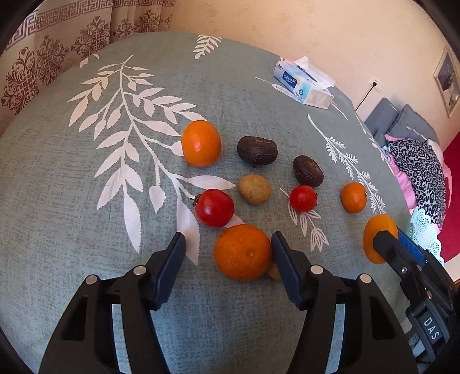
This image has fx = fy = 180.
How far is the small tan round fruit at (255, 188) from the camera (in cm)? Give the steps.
True span ≈ 2.7 cm
Edges: (246, 175), (264, 202)
Span in the image = sqrt((264 - 246)^2 + (202 - 175)^2) = 32 px
Distance from the camera = focal length * true span / span in the image = 180 * 2.7 / 32 = 15.2 cm
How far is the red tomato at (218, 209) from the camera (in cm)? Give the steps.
True span ≈ 2.9 cm
Edges: (196, 197), (231, 217)
Span in the image = sqrt((231 - 196)^2 + (217 - 197)^2) = 40 px
Distance from the camera = focal length * true span / span in the image = 180 * 2.9 / 40 = 13.1 cm
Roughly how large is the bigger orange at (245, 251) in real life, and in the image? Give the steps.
True span ≈ 3.8 cm
Edges: (214, 256), (271, 248)
Span in the image = sqrt((271 - 214)^2 + (256 - 248)^2) = 58 px
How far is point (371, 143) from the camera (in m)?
0.346
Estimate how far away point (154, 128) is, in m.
0.169
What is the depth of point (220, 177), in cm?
16.2
